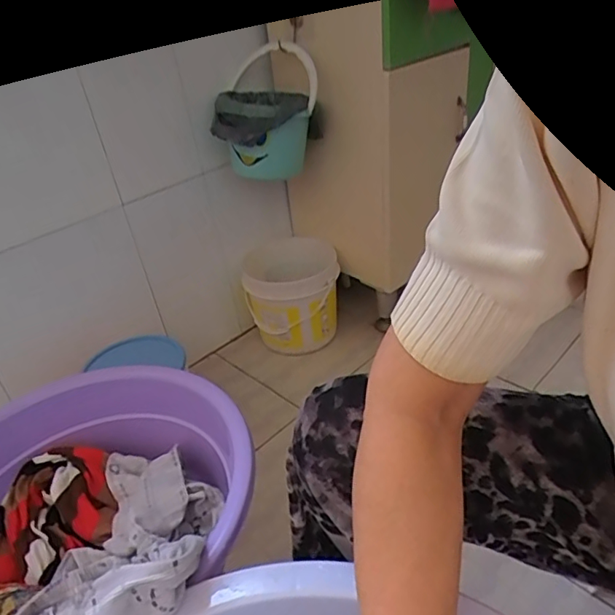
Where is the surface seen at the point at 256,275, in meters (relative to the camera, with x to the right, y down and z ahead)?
(-0.110, -0.070, 1.134)

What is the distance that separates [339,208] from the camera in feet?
3.411

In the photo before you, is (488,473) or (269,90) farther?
(269,90)

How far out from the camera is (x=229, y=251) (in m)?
1.155

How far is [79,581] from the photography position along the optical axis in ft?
1.414

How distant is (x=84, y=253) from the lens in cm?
99.7

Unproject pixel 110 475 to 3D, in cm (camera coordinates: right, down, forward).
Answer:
(-21.4, 18.2, 56.8)

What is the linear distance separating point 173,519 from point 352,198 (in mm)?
685

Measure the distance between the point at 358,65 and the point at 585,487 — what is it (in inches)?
27.79

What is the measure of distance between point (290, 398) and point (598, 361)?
0.834 m

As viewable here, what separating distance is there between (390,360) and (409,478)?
0.066 m

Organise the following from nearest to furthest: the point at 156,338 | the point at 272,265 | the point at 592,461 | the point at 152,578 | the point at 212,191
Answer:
the point at 152,578
the point at 592,461
the point at 156,338
the point at 212,191
the point at 272,265

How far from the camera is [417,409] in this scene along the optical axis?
0.959ft

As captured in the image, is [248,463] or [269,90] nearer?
[248,463]

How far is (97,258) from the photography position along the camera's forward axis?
1.041 meters

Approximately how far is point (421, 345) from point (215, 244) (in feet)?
2.934

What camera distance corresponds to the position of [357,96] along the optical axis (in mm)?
862

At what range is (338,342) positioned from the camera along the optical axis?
117.3 cm

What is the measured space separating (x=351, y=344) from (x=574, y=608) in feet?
2.071

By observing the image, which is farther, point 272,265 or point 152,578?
point 272,265

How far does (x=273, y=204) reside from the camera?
1163mm

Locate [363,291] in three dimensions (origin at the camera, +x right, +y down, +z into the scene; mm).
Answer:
(145, -41, 1362)

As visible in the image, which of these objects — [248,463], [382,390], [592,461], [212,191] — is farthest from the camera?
[212,191]
